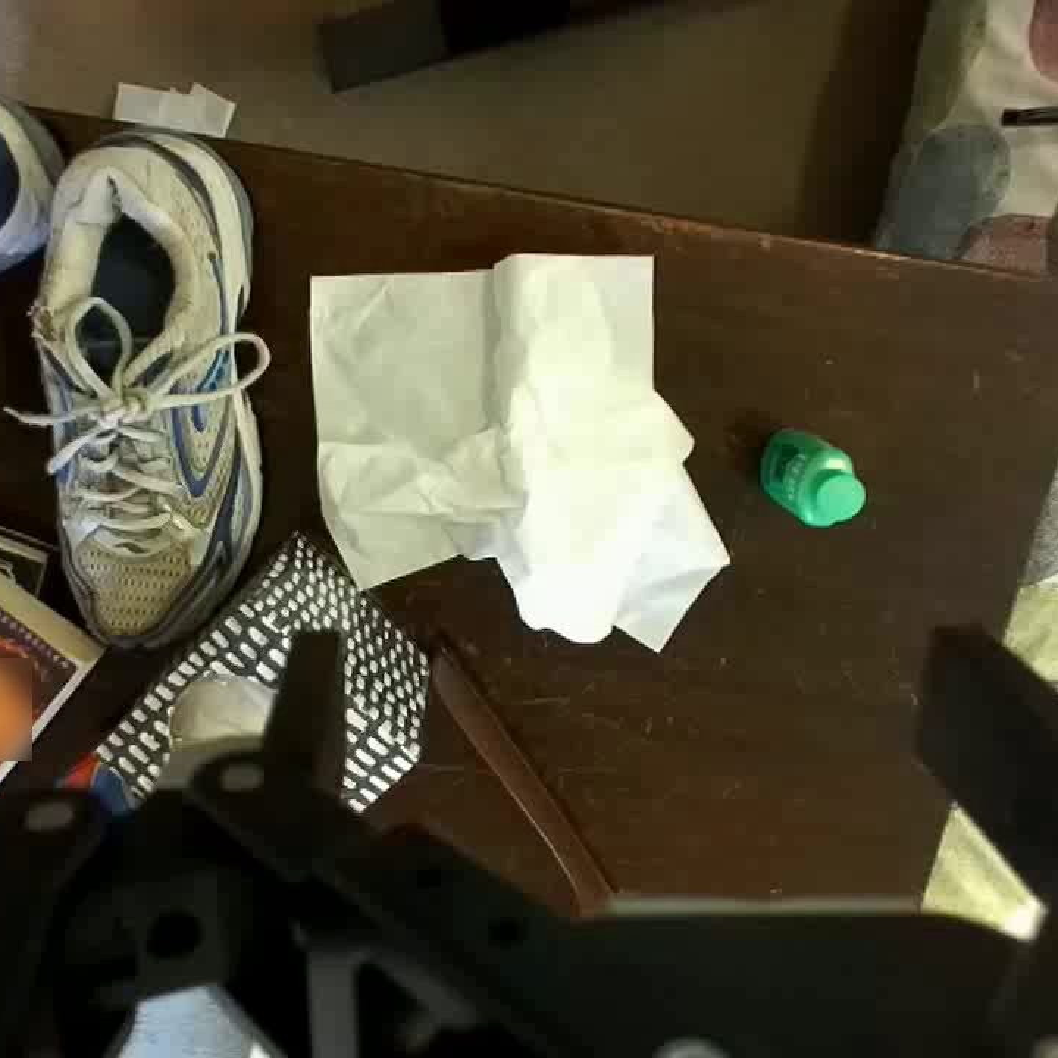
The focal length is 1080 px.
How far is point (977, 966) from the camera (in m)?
0.089
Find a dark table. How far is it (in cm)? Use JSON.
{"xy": [782, 720], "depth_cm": 63.2}
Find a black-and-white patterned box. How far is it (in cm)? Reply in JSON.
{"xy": [387, 676], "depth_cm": 54.6}
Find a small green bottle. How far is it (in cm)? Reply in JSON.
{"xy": [810, 478], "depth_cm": 51.3}
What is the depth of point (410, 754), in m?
0.507
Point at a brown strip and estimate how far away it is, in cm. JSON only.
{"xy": [523, 785], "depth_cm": 64.4}
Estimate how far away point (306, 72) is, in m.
1.225
